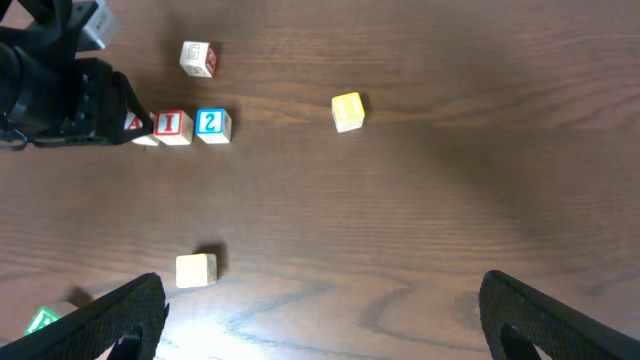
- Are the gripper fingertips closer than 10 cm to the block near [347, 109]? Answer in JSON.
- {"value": false}
